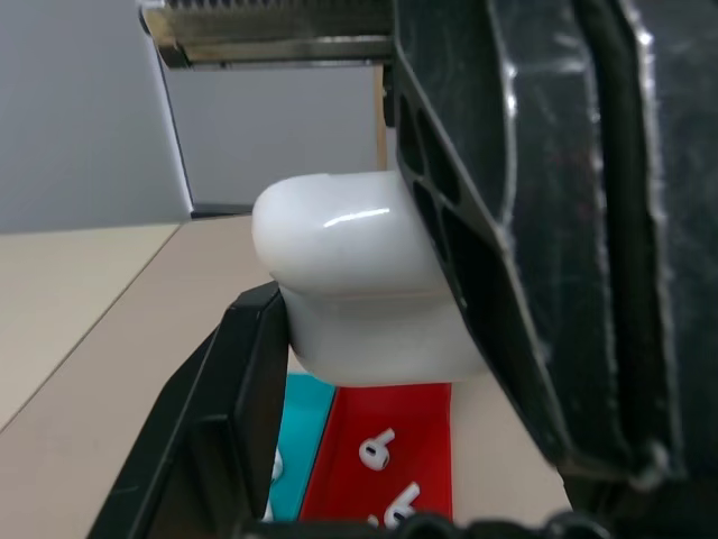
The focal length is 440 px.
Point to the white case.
<359, 288>
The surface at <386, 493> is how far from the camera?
272 mm
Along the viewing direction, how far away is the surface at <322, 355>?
90 mm
